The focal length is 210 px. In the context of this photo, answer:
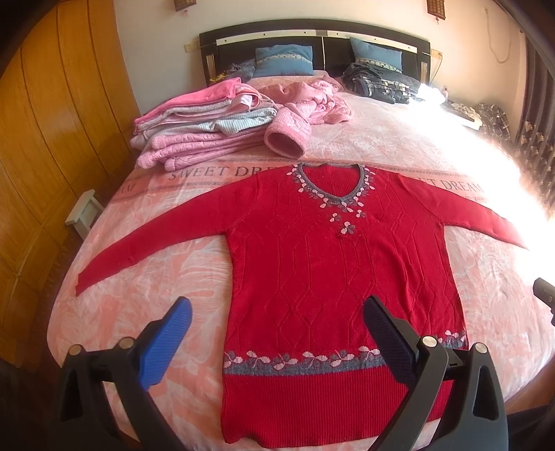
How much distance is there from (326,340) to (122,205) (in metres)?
0.654

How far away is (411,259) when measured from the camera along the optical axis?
326 millimetres

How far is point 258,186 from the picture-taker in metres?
0.482

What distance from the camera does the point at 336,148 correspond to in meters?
0.586

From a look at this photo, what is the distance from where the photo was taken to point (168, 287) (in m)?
0.333

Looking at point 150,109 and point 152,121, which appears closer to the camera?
point 152,121

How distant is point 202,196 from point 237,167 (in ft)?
0.452

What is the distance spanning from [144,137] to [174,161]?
15.0 cm

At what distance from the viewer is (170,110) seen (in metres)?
0.496

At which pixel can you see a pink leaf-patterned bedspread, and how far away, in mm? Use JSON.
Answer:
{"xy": [146, 305], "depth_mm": 311}

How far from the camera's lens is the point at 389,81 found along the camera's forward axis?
94.7cm

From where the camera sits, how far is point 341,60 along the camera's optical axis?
1.173 m

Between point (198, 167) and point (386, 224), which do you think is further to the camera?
point (198, 167)

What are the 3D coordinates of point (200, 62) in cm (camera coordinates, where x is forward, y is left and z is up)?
(129.3, 66.3, 149.6)

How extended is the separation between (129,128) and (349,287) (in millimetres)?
2231

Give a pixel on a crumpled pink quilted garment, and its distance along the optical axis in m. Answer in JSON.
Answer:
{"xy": [305, 104], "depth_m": 0.718}

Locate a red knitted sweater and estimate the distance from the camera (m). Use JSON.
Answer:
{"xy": [333, 271], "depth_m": 0.330}

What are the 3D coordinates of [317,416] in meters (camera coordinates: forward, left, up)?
(0.195, -0.052, -0.230)

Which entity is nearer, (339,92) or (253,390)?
(253,390)

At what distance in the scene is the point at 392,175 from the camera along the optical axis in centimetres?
48.1

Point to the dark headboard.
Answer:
[312,35]
